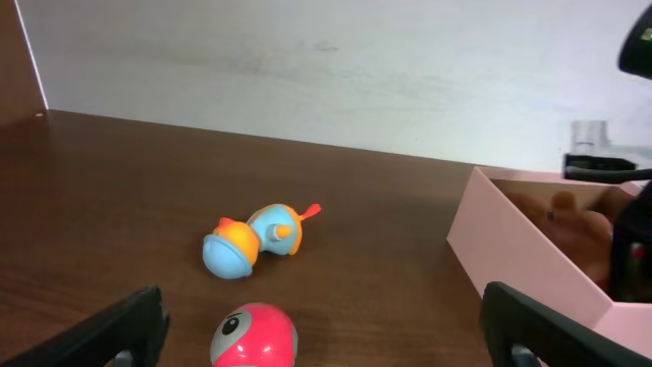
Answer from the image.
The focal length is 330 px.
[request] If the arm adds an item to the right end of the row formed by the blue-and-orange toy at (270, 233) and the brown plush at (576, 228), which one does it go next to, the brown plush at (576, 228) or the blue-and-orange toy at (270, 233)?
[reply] the brown plush
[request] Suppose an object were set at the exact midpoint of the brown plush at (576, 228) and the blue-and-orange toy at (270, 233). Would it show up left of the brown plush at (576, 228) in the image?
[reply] yes
